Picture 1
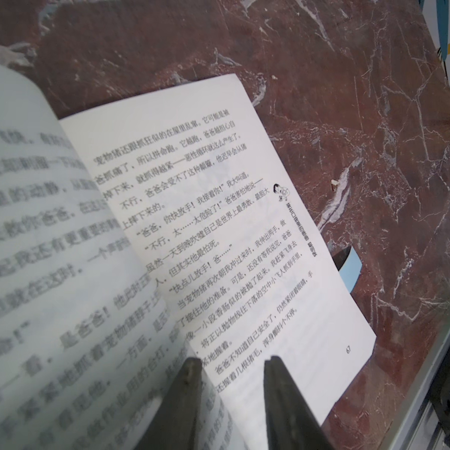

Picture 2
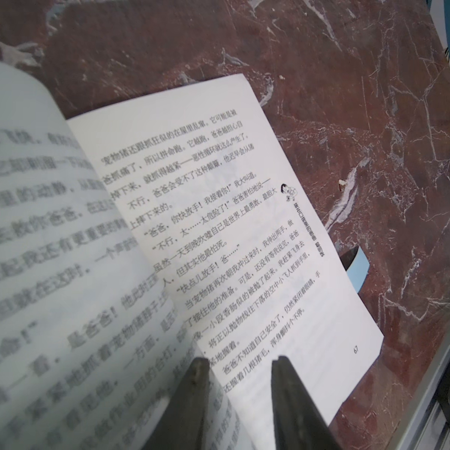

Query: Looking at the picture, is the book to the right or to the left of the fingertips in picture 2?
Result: Left
